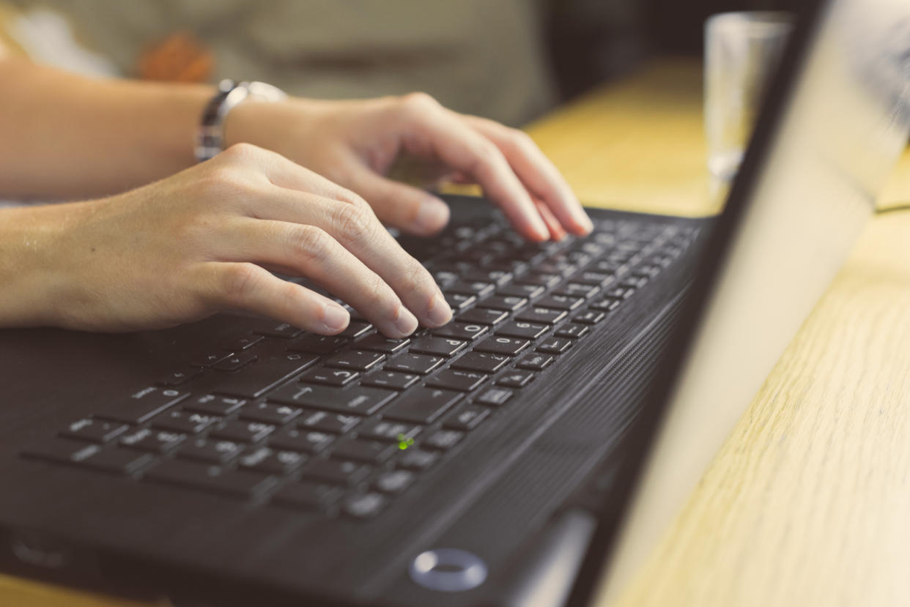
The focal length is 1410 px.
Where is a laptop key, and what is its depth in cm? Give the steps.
Location: (210, 478)
Edges: (146, 472), (273, 486)
Span in pixels = sqrt((273 - 146)^2 + (486 - 472)^2) = 128 px
Physical span: about 4.0 cm
Distance = focal length * physical span / span in pixels = 1410 * 4.0 / 128 = 44.1 cm
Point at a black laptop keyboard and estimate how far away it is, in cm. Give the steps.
Location: (369, 378)
Edges: (28, 456), (692, 238)
Span in pixels = sqrt((692 - 28)^2 + (456 - 238)^2) = 699 px
Physical span: about 24.9 cm
Distance = focal length * physical span / span in pixels = 1410 * 24.9 / 699 = 50.2 cm
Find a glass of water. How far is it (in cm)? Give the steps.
Location: (737, 82)
Edges: (714, 190), (753, 13)
Span in pixels = sqrt((753 - 714)^2 + (190 - 13)^2) = 181 px
Physical span: about 11.4 cm
Distance = focal length * physical span / span in pixels = 1410 * 11.4 / 181 = 88.8 cm
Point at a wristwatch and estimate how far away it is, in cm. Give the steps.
Location: (223, 108)
Edges: (195, 145), (263, 82)
Span in pixels = sqrt((263 - 195)^2 + (145 - 82)^2) = 93 px
Physical span: about 5.3 cm
Distance = focal length * physical span / span in pixels = 1410 * 5.3 / 93 = 80.4 cm
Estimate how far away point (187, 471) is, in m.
0.445
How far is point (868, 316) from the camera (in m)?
0.617
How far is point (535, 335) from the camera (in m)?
0.553
